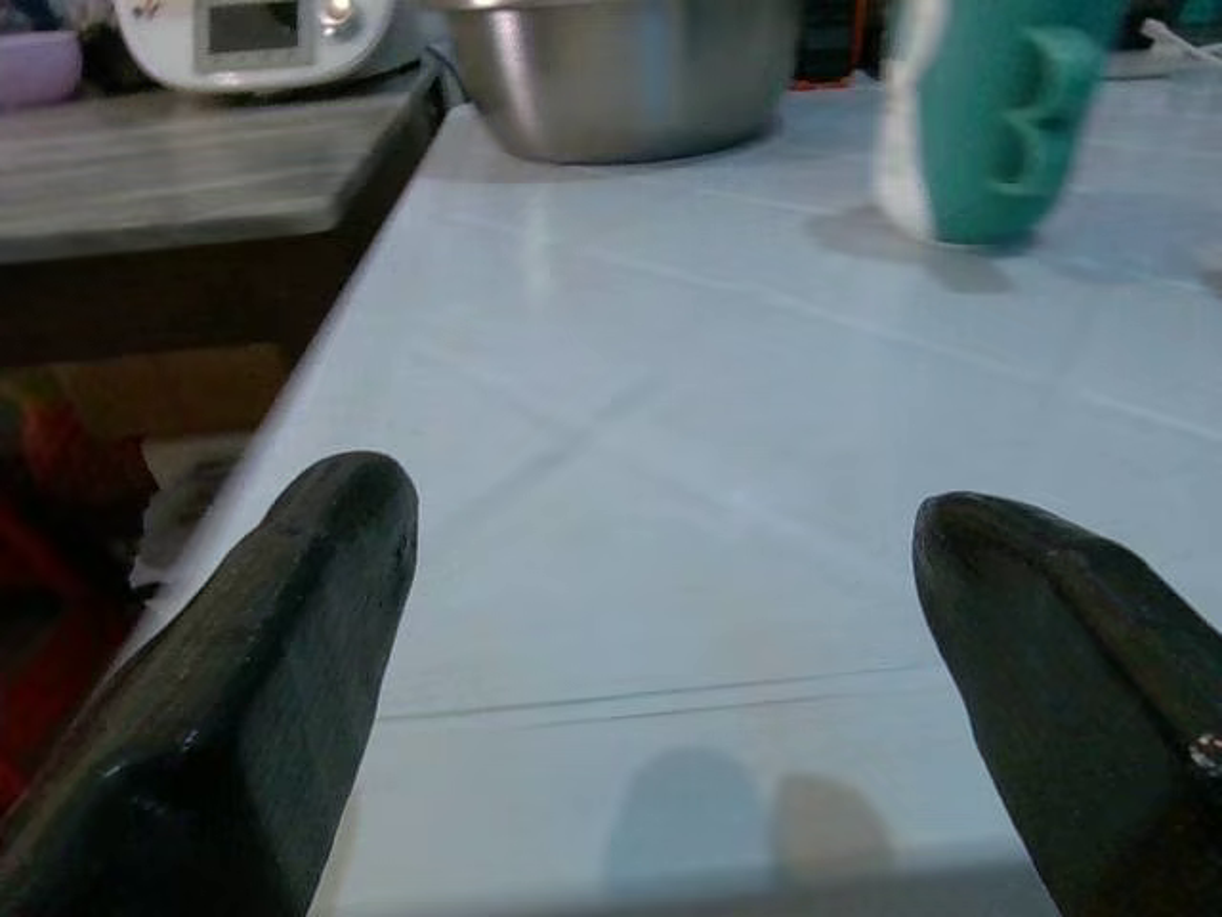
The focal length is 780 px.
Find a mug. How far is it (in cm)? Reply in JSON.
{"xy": [990, 77], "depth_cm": 27.8}
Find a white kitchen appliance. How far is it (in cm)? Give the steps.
Location: (201, 46)
Edge pixels: (128, 45), (422, 45)
Apparent size = 422 - 128 = 294 px
Actual size ≈ 29.5 cm
Distance = focal length * actual size / apparent size = 780 * 29.5 / 294 = 78.3 cm
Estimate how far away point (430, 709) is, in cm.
14.7
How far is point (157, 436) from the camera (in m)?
1.068
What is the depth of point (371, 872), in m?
0.121
